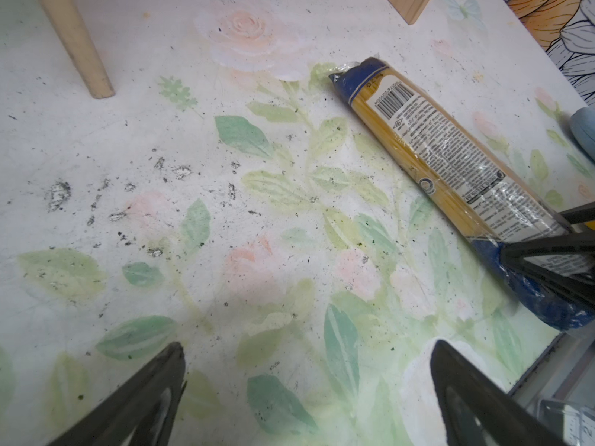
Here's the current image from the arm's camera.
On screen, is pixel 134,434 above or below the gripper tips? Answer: In the frame, pixel 134,434 is below the gripper tips.
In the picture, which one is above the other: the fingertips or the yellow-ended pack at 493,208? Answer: In the picture, the yellow-ended pack at 493,208 is above the fingertips.
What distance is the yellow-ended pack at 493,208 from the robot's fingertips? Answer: I estimate 20.2 cm.
